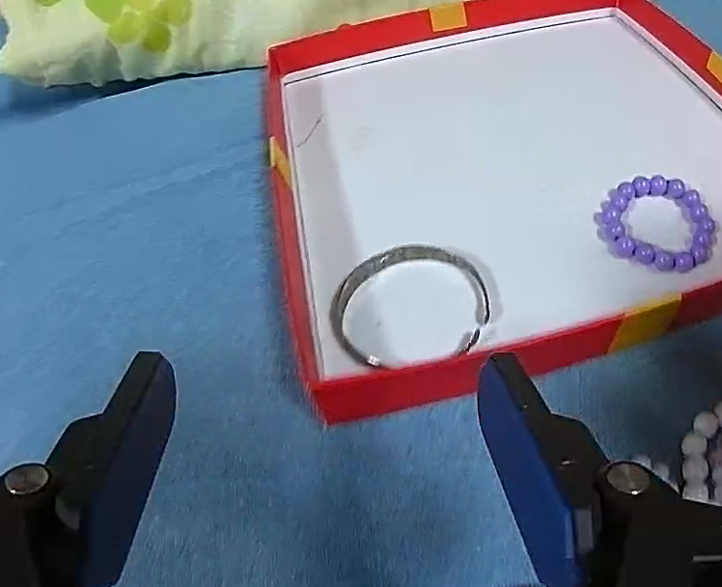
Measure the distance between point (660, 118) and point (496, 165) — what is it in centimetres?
10.8

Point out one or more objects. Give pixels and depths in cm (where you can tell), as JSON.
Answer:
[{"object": "red box", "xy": [551, 349], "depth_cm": 20.2}, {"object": "blue cloth", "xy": [53, 244], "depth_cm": 31.5}, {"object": "silver bangle", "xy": [410, 307]}, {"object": "purple bead bracelet", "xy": [658, 222]}]

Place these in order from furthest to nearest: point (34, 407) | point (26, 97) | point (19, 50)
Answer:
point (26, 97), point (19, 50), point (34, 407)

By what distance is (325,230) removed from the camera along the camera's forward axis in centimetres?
28.3

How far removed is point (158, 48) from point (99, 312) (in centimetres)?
21.9

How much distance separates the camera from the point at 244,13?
0.375 metres

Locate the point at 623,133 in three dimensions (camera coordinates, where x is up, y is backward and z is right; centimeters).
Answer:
(8.3, -29.4, 14.5)

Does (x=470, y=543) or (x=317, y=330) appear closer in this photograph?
(x=470, y=543)

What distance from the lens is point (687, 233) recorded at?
244 millimetres

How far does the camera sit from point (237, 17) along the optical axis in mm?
376

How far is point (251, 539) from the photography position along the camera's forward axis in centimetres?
19.6

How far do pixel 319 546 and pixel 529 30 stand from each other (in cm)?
35.1

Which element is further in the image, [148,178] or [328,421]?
[148,178]

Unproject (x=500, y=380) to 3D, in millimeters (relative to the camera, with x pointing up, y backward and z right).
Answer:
(-17, -111, 27)

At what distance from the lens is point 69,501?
0.241ft

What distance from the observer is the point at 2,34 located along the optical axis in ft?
1.561

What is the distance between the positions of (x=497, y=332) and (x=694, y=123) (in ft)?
0.608

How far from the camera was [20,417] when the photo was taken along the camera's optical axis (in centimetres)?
23.9
